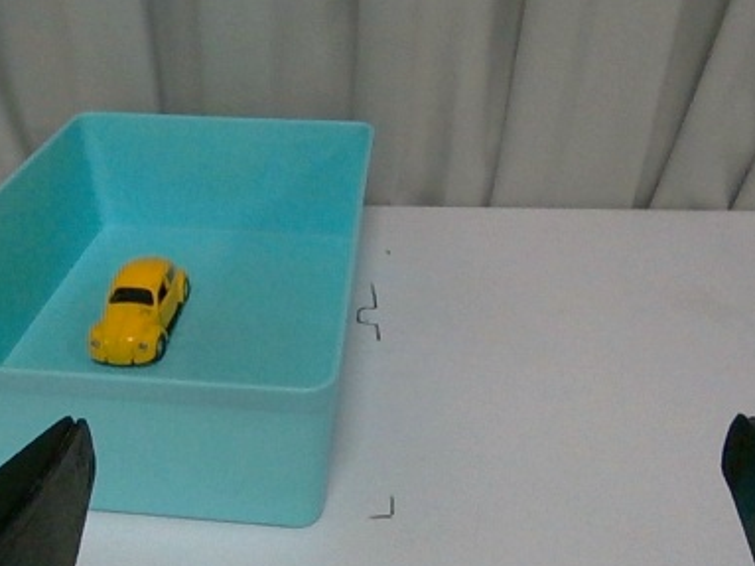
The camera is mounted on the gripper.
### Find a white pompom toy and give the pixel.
This image doesn't seem to have a white pompom toy in it.

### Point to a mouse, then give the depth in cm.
The camera can't see the mouse from here.

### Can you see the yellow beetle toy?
yes

